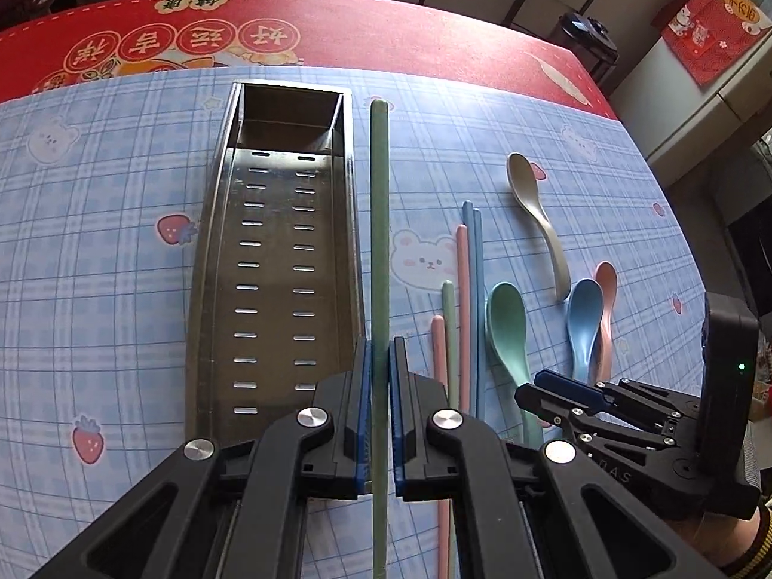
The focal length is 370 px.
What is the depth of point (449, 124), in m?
0.36
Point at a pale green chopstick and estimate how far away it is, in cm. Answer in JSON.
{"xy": [379, 319], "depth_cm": 12.1}
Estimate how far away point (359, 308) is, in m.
0.20
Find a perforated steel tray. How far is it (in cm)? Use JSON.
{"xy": [276, 317], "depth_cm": 22.7}
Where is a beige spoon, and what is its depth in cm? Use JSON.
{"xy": [521, 177], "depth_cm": 33.6}
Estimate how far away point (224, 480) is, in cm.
6.3
